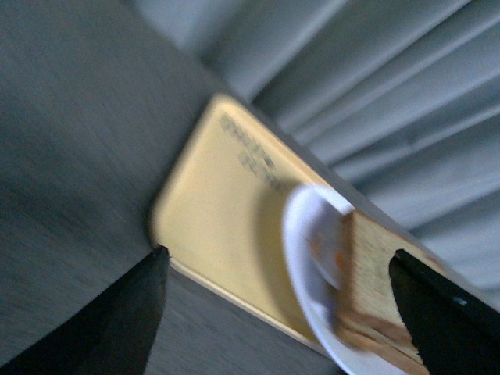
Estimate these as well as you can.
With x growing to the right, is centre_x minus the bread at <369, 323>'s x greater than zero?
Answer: no
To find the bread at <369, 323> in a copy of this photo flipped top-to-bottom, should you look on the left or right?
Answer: right
